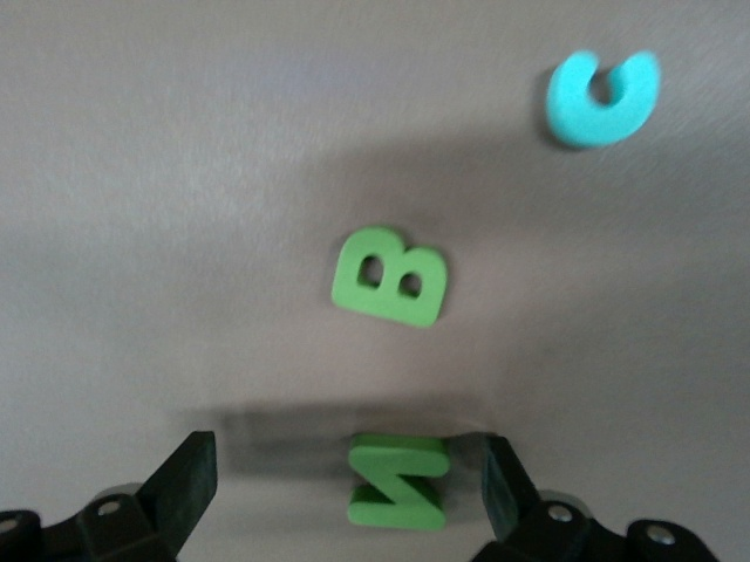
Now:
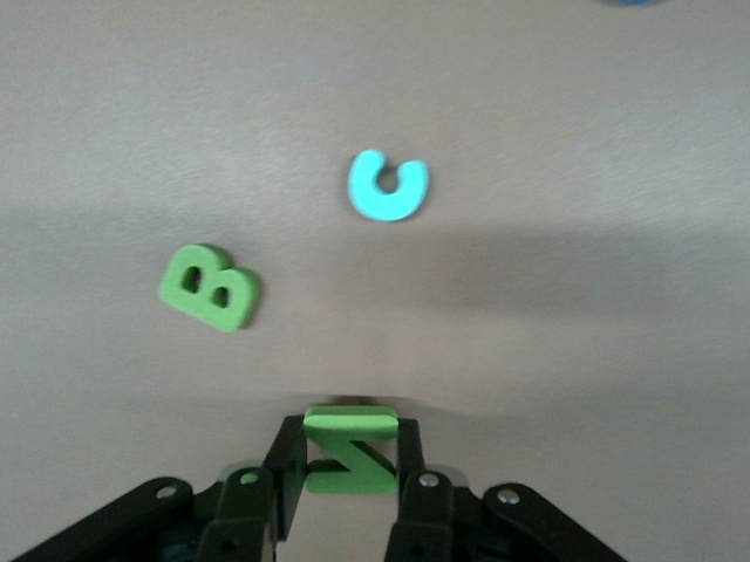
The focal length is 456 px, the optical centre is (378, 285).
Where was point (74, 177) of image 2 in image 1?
[198, 180]
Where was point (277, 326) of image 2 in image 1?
[477, 306]
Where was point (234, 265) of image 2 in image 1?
[416, 242]
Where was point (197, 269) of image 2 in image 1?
[374, 258]
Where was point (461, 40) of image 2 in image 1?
out of view
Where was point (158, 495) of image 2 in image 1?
on the gripper
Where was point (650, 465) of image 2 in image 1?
out of view
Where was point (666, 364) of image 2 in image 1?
out of view
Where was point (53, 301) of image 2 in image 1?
[202, 333]
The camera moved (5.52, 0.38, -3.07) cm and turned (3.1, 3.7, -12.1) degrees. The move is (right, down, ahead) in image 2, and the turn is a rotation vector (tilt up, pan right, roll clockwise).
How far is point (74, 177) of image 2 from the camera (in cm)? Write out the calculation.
Match in image 1: (198, 180)
Lens distortion: small
With the camera's turn undone = (198, 180) rotated by (-3.1, -3.7, 12.1) degrees = (190, 164)
Parallax in x = 190 − 74 = 116 px
Pixels from centre = 190 − 378 = -188 px
Depth = (focal length × move right − pixels from centre × move ahead) / parallax = (456 × 5.52 − (-188) × (-3.07)) / 116 = (2517.12 − 577.16) / 116 = 1939.96 / 116 = 16.7 cm
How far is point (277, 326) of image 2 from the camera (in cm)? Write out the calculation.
Match in image 1: (477, 306)
Lens distortion: small
With the camera's turn undone = (477, 306) rotated by (-3.1, -3.7, 12.1) degrees = (438, 347)
Parallax in x = 438 − 277 = 161 px
Pixels from centre = 438 − 378 = 60 px
Depth = (focal length × move right − pixels from centre × move ahead) / parallax = (456 × 5.52 − 60 × (-3.07)) / 161 = (2517.12 − (-184.2)) / 161 = 2701.32 / 161 = 16.8 cm
